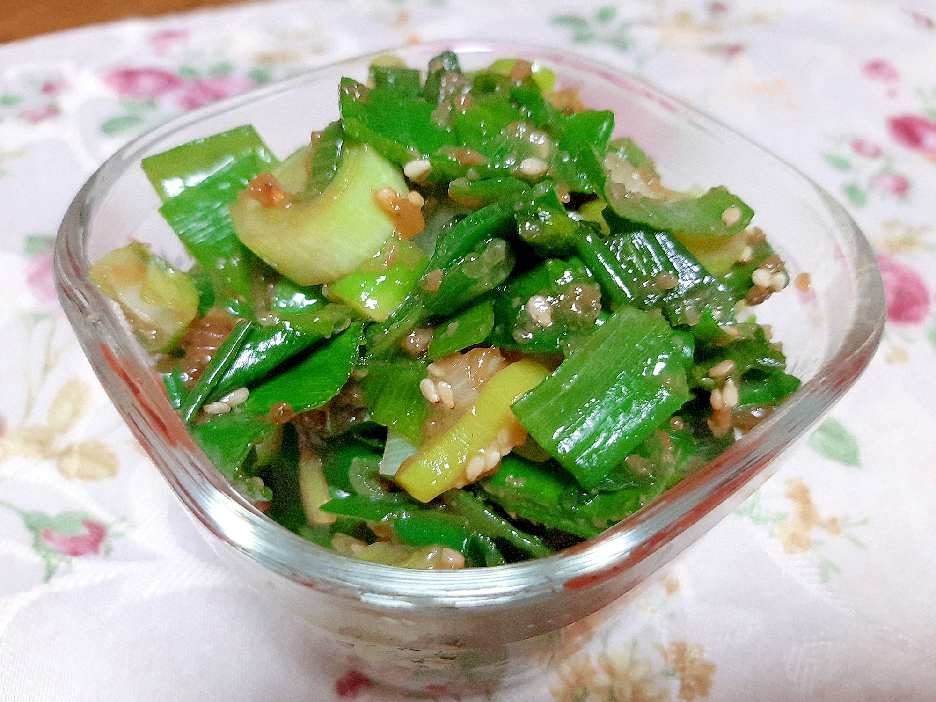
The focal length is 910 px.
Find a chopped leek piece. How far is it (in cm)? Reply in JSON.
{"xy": [608, 393], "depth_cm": 10.4}
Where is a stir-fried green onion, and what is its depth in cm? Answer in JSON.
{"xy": [450, 315], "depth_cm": 11.3}
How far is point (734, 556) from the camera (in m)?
0.142
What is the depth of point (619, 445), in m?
0.103
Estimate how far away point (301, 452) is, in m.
0.117
